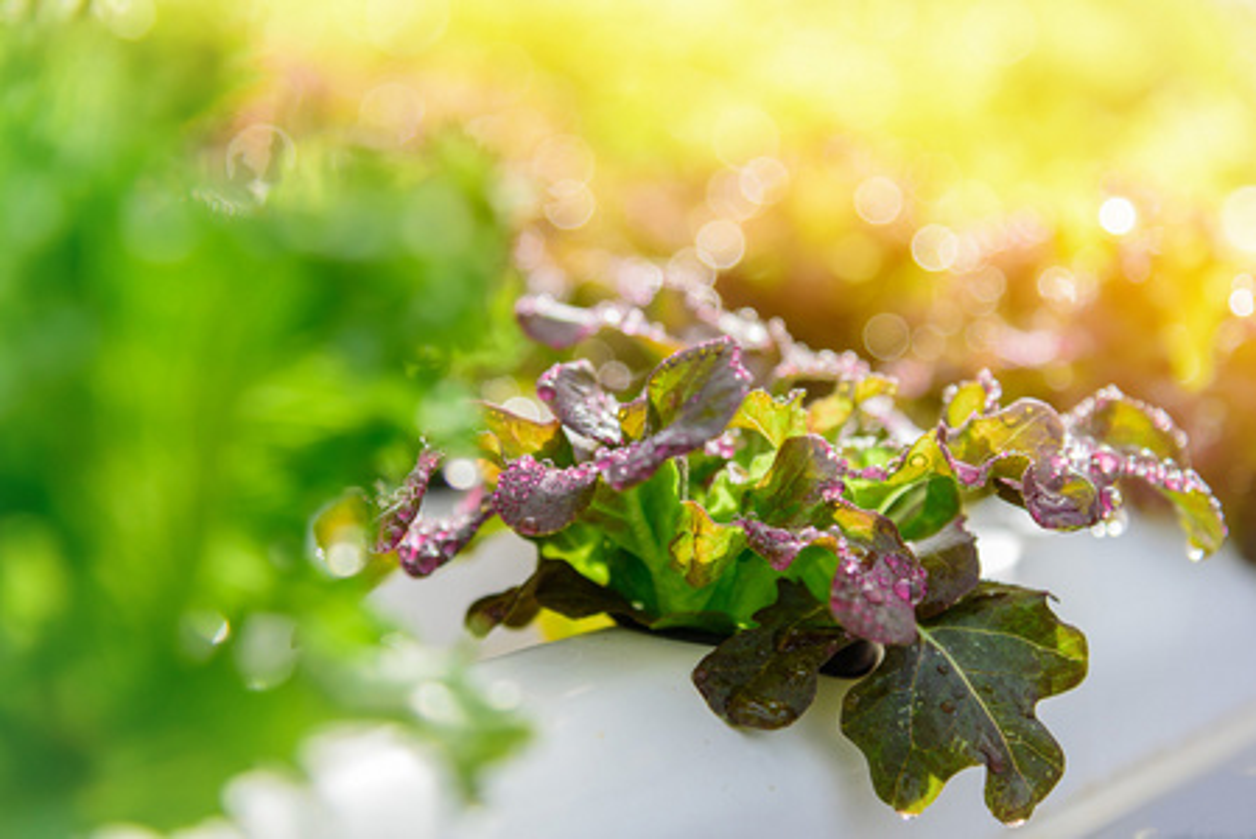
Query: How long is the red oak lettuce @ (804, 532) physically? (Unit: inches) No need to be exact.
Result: 7 inches.
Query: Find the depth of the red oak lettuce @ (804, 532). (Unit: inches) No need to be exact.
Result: 16 inches.
